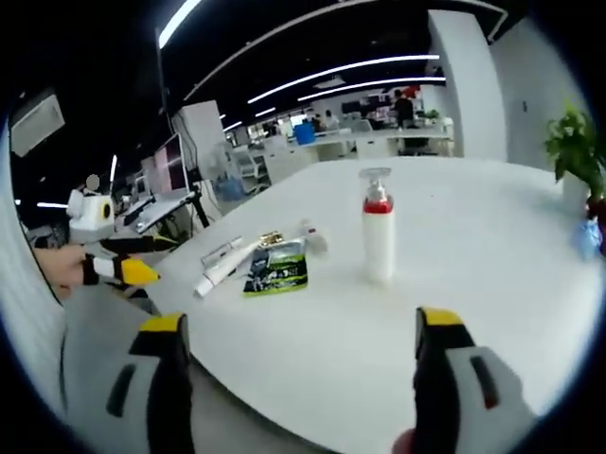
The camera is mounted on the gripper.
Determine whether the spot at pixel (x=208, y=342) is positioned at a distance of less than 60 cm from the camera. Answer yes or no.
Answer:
yes
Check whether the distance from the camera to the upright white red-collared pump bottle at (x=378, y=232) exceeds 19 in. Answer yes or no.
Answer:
no
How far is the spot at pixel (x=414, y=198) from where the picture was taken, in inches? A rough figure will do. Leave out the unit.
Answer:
19
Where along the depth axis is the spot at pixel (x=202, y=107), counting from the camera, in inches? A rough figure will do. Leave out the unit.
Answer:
153
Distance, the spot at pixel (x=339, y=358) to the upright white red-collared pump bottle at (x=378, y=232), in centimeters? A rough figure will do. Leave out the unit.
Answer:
16
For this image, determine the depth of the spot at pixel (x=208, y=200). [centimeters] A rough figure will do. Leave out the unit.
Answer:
211
